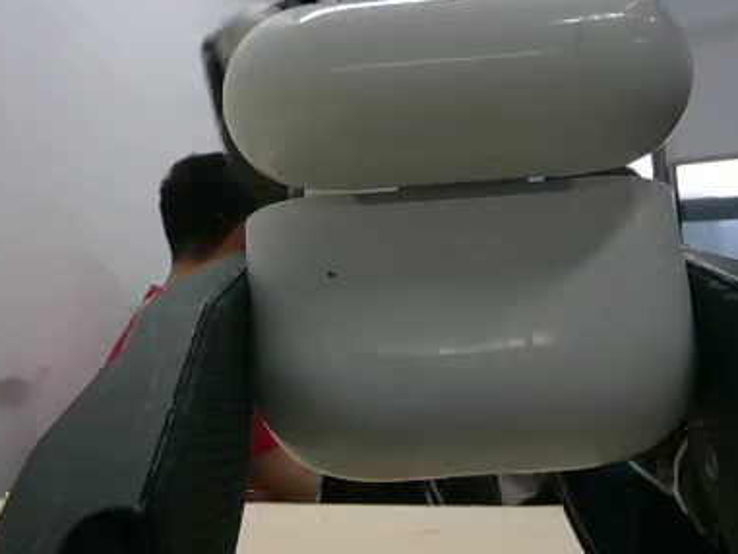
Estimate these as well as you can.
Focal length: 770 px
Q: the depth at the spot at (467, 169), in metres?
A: 0.086m
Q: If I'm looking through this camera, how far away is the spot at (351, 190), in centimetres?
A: 9.1cm
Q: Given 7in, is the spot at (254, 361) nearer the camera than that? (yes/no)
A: Yes
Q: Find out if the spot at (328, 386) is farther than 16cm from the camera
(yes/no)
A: No
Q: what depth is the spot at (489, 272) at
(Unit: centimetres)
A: 8.8cm
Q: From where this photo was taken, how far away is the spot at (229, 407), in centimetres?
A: 8.4cm
